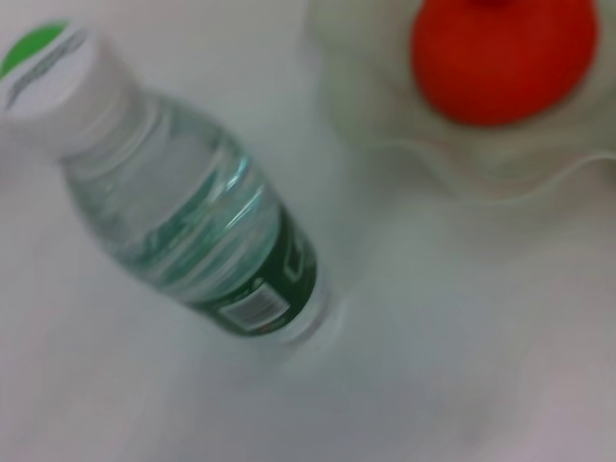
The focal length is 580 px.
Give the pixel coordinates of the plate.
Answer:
(539, 164)

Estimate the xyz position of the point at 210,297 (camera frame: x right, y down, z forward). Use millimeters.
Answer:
(-38, 24, 212)

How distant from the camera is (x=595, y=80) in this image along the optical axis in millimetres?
295

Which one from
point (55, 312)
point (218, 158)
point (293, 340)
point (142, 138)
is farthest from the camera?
point (55, 312)

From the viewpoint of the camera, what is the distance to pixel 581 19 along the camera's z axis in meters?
0.265

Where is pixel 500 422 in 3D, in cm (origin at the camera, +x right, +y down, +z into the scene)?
(7.8, 7.9, 24.6)

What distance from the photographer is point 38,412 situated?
310mm

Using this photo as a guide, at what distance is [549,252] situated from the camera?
0.269 m

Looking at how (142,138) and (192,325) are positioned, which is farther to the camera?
(192,325)

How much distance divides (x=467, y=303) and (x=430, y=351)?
0.028 meters

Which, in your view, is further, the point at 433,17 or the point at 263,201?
the point at 433,17

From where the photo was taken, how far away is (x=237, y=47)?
380 millimetres

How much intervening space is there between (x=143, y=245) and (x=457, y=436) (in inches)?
6.07

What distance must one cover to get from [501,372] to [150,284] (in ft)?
0.501

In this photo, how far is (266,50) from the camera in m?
0.372

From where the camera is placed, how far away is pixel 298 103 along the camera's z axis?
34.7cm

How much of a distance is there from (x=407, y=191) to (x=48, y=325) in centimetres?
21.3

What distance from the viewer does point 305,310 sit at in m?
0.264
